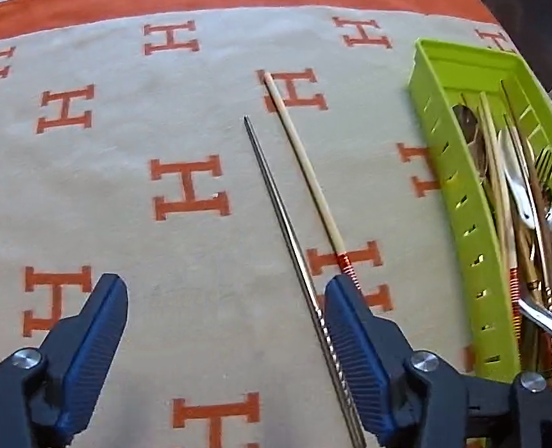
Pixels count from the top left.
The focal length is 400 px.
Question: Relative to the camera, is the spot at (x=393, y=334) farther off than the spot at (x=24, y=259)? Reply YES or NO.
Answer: NO

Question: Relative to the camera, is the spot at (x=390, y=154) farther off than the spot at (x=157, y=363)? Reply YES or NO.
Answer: YES

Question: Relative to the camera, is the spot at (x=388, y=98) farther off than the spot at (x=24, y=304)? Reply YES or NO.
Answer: YES

